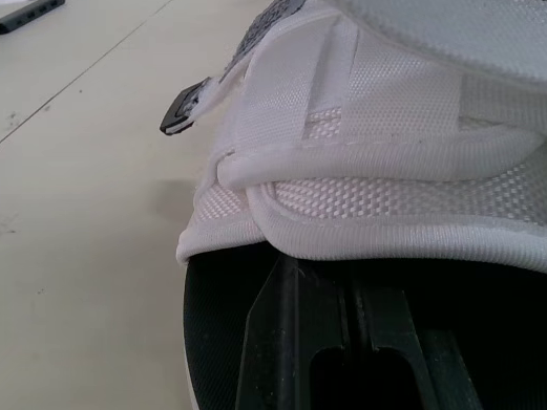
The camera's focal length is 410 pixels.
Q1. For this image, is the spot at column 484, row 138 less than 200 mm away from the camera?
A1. Yes.

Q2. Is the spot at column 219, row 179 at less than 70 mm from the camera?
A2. No.

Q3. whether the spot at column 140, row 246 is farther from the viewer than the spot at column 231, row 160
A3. Yes.

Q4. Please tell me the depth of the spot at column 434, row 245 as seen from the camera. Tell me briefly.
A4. In camera coordinates, the spot at column 434, row 245 has a depth of 61 mm.

